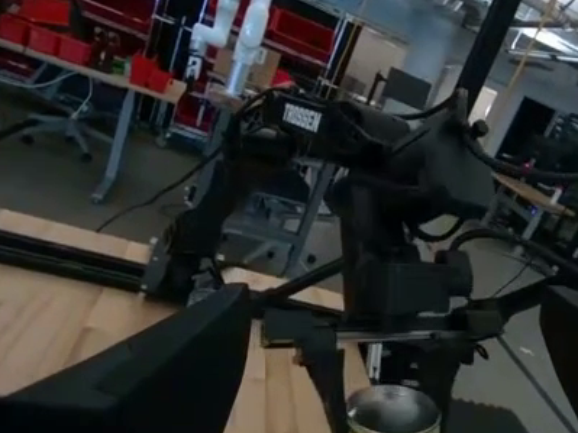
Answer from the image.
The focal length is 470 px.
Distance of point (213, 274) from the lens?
About 923 millimetres from the camera.
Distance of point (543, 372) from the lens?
About 2887 millimetres from the camera.
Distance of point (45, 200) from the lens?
About 2982 millimetres from the camera.
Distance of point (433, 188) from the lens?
About 321 millimetres from the camera.
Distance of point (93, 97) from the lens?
About 3642 millimetres from the camera.
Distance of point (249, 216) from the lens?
About 2736 millimetres from the camera.
